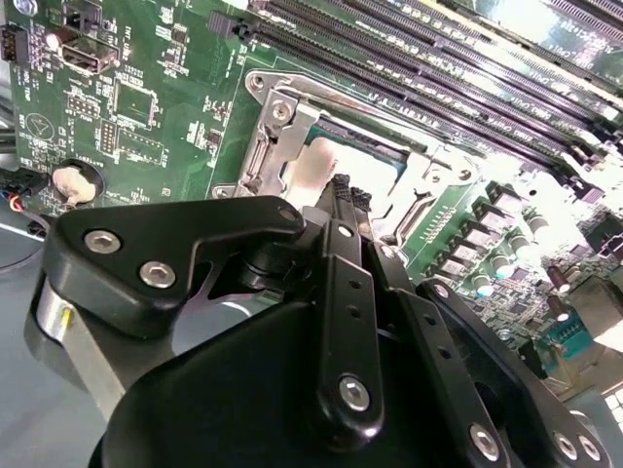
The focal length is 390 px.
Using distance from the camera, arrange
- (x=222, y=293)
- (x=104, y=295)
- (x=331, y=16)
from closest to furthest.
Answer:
(x=104, y=295), (x=222, y=293), (x=331, y=16)

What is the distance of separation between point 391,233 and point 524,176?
0.203 ft

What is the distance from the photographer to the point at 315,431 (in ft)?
0.198

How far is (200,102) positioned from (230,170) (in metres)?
0.032

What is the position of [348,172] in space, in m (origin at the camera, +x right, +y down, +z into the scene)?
(0.017, -0.025, 0.164)

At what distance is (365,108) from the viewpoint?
15.0 centimetres

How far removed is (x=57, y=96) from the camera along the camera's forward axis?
161 mm

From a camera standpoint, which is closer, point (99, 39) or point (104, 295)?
point (104, 295)

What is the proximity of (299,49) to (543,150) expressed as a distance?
0.341 feet

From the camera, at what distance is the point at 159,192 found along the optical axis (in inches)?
7.31

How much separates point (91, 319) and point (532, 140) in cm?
16.0

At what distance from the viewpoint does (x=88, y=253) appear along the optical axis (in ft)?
0.227

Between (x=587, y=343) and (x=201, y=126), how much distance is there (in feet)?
0.736

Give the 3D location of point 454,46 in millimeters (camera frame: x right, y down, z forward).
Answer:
(50, -65, 133)

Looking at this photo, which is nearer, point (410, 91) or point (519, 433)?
point (519, 433)

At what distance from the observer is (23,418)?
14.5 centimetres

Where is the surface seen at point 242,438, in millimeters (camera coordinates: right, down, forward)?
(-10, 30, 56)

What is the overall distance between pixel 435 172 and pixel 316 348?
0.370 ft

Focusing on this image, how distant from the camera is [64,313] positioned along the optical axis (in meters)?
0.072

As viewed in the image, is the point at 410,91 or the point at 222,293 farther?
the point at 410,91

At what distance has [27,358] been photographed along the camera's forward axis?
0.159 meters

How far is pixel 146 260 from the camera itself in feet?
0.243

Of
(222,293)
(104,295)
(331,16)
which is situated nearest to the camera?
(104,295)
